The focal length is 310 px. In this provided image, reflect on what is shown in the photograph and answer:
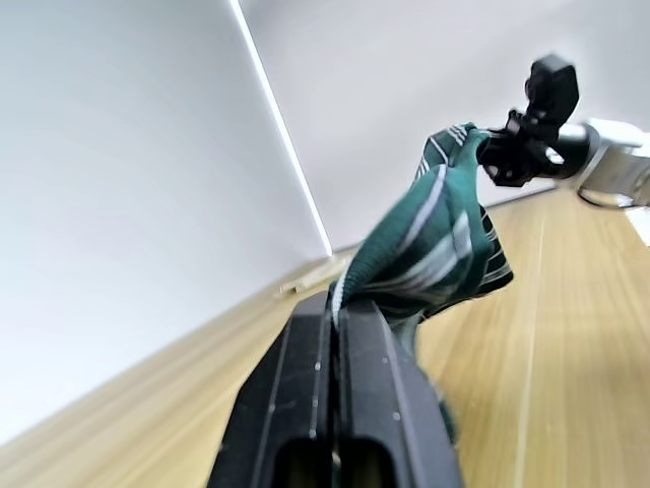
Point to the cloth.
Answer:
(433, 239)

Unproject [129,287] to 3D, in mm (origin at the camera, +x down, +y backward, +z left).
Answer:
(56, -720, 466)

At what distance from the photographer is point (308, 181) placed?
1.28 m

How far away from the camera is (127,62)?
79.4 cm

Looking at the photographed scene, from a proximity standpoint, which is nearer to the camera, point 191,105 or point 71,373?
point 71,373

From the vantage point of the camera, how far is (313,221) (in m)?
1.29

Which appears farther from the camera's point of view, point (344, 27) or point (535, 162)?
point (344, 27)

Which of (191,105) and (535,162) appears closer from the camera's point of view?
(535,162)

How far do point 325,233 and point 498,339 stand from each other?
101.3 centimetres

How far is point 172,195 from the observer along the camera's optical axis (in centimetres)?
83.3

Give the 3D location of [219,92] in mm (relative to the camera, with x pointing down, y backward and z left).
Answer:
(-551, -993, 352)

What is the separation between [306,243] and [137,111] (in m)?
0.68

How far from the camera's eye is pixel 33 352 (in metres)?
0.56

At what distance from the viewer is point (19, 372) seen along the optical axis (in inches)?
21.45

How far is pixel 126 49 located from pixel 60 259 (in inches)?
22.71

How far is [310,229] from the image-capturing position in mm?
1277

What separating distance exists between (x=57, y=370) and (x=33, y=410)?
75 millimetres

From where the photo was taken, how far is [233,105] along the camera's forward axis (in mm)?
1025
